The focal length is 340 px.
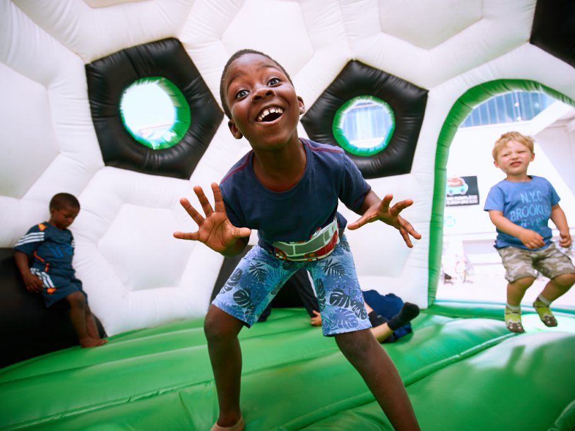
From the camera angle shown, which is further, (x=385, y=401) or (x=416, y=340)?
(x=416, y=340)

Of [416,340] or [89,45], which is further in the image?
[89,45]

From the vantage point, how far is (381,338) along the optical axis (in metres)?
1.21

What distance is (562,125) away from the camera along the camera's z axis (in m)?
6.75

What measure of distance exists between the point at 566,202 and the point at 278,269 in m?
7.95

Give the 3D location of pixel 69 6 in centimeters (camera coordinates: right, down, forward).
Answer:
(-109, -104, 171)

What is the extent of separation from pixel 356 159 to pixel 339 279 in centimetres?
156

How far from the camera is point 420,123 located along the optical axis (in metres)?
2.11

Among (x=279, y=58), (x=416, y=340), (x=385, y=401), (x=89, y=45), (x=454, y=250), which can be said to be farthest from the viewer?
(x=454, y=250)

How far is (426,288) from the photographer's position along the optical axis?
6.69 ft

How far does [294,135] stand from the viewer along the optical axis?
765mm

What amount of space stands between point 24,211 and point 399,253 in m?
1.96

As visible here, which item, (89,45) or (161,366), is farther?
(89,45)

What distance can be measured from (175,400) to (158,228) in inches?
49.8

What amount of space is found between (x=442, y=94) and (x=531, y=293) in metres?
2.70

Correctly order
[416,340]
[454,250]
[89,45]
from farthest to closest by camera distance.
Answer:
[454,250], [89,45], [416,340]

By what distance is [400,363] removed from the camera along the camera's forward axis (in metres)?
1.05

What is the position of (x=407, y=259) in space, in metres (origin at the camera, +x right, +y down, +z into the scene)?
(0.72, 0.27, 2.07)

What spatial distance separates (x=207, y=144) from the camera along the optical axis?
2.16 meters

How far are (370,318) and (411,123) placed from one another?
128cm

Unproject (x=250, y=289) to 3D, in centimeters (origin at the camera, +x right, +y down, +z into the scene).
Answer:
(-8, 17, 79)

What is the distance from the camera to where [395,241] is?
6.82 ft

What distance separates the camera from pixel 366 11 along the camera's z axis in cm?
204
